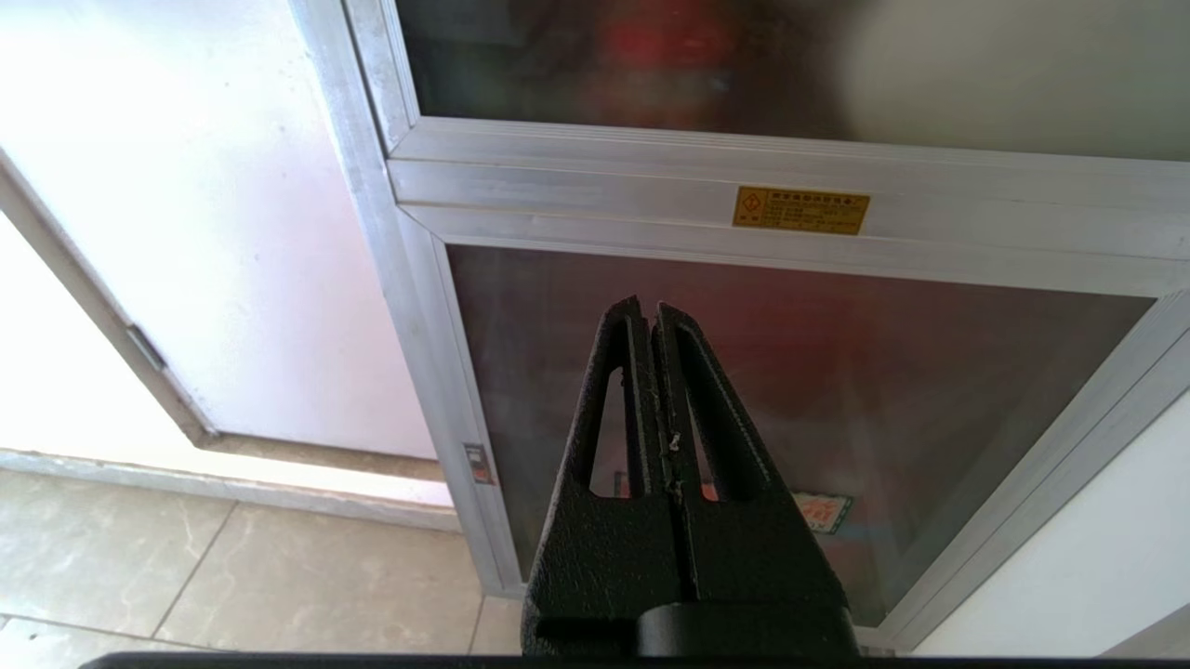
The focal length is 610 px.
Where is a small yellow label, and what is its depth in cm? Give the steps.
Pixel: (770, 207)
Edge pixels: (735, 205), (864, 215)
Apparent span = √((864 − 735)² + (215 − 205)²) = 129 px
True span ≈ 8.4 cm
Depth = focal length × true span ÷ apparent span = 610 × 8.4 ÷ 129 = 39.7 cm
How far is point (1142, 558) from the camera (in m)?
0.480
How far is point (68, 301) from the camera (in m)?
0.900
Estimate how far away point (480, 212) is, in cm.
45.0
